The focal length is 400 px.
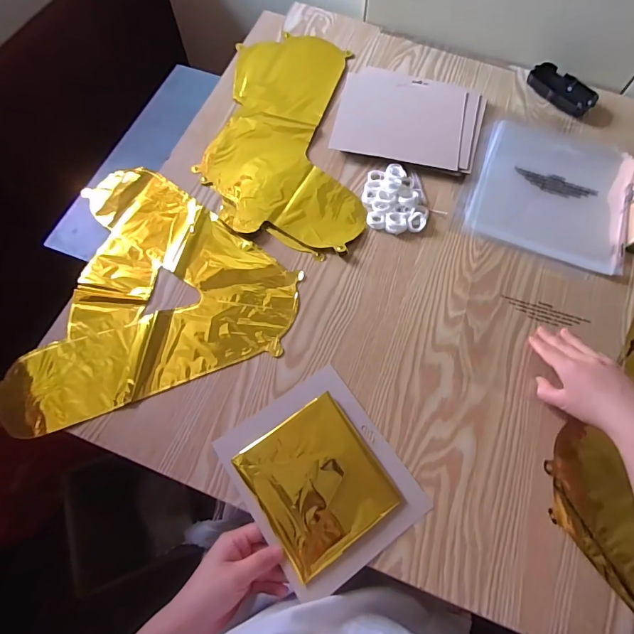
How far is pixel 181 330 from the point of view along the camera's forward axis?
505 mm

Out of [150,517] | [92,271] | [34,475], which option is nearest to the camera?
[92,271]

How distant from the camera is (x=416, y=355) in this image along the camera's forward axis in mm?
500

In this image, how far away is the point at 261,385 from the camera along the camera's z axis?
1.591 feet

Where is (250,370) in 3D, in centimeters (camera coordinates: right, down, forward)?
(-8.2, 6.6, 49.3)

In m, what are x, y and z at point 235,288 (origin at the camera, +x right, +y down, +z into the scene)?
(-0.108, -0.038, 0.530)

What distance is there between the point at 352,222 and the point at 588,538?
46.5 cm

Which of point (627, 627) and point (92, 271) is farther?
point (92, 271)

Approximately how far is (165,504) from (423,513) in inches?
39.63

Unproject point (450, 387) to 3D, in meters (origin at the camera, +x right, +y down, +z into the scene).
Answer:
(0.162, 0.085, 0.486)

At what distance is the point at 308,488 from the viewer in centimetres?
43.6

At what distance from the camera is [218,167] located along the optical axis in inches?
23.91

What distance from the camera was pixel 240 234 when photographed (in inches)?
21.83

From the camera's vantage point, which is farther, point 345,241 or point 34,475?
point 34,475

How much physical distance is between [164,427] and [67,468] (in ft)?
2.517

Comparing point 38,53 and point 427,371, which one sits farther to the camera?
point 38,53

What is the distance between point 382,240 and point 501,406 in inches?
10.37

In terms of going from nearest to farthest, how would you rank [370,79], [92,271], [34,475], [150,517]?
[92,271], [370,79], [34,475], [150,517]

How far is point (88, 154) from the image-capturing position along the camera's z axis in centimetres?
101.4

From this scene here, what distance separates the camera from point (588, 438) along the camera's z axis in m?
0.508

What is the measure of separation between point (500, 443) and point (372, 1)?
74.2 centimetres

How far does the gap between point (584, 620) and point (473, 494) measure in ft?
0.491

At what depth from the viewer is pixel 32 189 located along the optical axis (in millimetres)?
916
